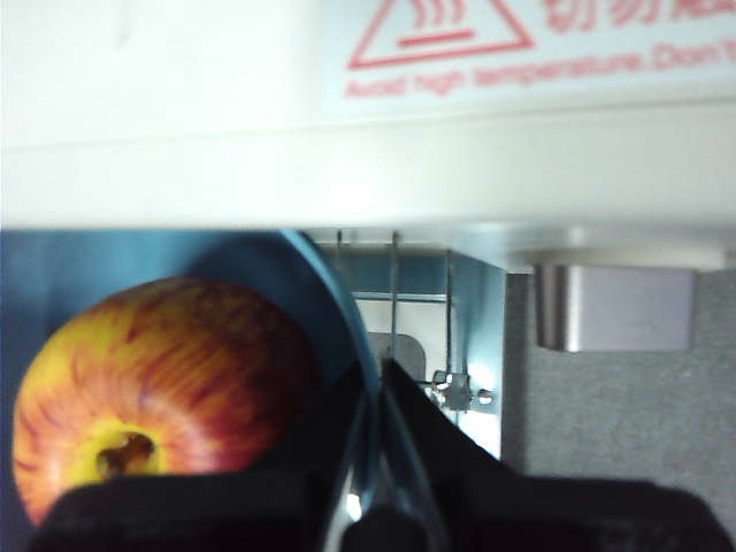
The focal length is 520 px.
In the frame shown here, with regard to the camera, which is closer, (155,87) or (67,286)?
(155,87)

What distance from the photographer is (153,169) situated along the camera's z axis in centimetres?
7.3

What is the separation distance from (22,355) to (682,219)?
6.84 inches

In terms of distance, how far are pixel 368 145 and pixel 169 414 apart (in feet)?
0.248

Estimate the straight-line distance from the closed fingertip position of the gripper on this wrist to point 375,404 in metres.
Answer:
0.023

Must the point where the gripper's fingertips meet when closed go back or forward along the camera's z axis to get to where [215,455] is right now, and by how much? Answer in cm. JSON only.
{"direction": "back", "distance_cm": 2.7}

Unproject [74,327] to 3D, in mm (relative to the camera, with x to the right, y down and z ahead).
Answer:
(-67, 12, 115)

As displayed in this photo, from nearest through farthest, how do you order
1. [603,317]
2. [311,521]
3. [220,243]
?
[311,521] → [603,317] → [220,243]

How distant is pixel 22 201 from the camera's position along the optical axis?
3.28 inches

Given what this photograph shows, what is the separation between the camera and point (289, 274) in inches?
5.39

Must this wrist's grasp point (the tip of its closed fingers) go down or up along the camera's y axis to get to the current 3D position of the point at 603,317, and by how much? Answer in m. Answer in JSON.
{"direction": "up", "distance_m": 0.018}

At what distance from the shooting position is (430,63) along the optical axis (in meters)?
0.061

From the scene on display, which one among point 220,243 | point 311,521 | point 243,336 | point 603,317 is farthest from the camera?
point 220,243

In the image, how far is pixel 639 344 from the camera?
0.321ft

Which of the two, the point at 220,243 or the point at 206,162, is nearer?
the point at 206,162

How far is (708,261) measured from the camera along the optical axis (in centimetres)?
9.2

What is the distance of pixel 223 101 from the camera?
0.069 metres

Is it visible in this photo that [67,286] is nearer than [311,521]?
No

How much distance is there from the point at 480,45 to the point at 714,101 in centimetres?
2.5

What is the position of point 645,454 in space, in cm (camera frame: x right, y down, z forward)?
(12.1, 8.1, 23.5)

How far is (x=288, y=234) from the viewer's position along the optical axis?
0.105 metres

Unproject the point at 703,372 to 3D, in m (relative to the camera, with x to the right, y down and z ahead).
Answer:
(0.143, 0.043, 0.228)

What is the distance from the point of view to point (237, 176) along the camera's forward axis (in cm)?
6.9

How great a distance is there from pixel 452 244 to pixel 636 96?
0.052 metres

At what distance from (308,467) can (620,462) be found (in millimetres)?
207

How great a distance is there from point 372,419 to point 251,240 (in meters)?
0.059

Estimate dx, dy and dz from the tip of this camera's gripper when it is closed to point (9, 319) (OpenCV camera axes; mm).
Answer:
(-109, -13, 20)
